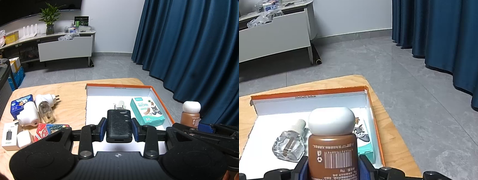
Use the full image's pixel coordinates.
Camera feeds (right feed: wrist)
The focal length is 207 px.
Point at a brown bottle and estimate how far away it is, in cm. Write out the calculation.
Location: (334, 166)
Opposite edges: (308, 162), (358, 162)
Apparent size = 358 - 308 = 50 px
Actual size: about 3.1 cm
Distance = focal length * actual size / apparent size = 207 * 3.1 / 50 = 12.8 cm
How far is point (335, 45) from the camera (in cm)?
174.5
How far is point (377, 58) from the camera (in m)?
1.477
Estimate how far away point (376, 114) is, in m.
0.375
